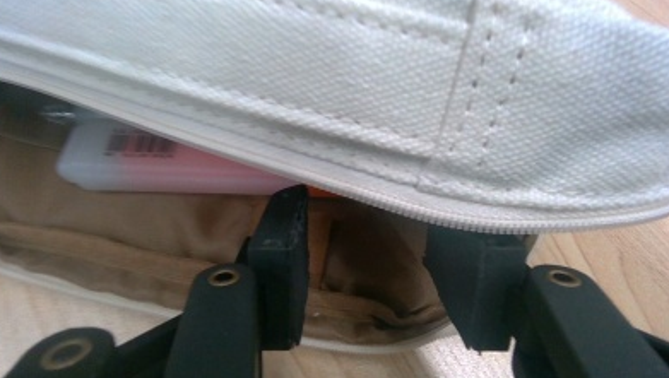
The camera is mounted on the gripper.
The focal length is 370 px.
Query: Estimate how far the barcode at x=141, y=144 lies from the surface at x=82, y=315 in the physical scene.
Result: 6.0 cm
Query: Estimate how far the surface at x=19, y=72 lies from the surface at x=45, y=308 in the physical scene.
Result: 8.7 cm
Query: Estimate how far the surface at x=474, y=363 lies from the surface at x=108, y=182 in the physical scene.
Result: 13.4 cm
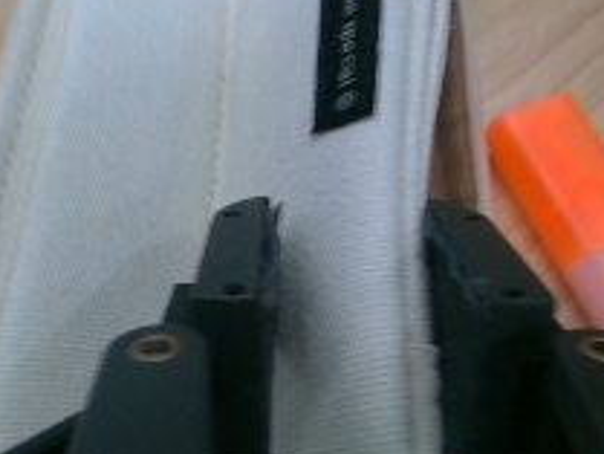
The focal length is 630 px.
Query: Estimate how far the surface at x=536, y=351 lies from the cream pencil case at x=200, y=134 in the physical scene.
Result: 10.1 cm
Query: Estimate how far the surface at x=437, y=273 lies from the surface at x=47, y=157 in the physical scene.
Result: 9.5 cm
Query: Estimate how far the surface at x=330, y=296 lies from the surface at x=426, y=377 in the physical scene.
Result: 2.1 cm
